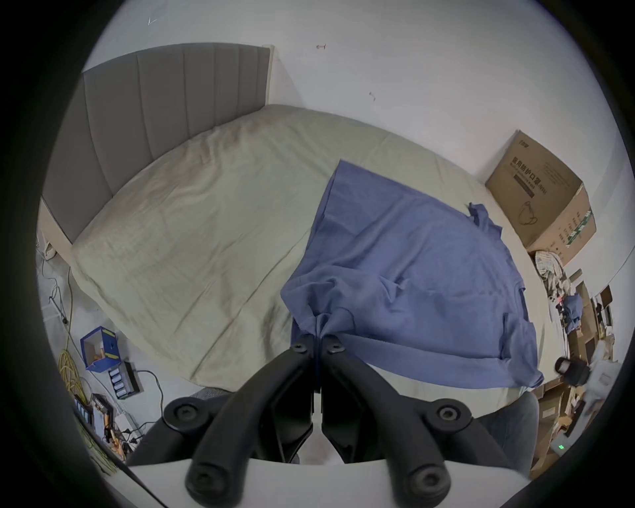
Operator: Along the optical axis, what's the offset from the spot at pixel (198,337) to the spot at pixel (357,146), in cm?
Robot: 38.8 centimeters
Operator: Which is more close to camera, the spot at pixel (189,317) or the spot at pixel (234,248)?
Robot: The spot at pixel (189,317)
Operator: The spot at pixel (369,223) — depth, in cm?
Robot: 31.9 centimeters
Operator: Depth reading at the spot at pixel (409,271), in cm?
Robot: 26.8 centimeters
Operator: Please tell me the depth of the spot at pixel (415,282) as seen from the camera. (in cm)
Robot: 25.4 centimeters
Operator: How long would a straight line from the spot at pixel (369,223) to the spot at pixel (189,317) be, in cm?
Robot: 30.7 centimeters
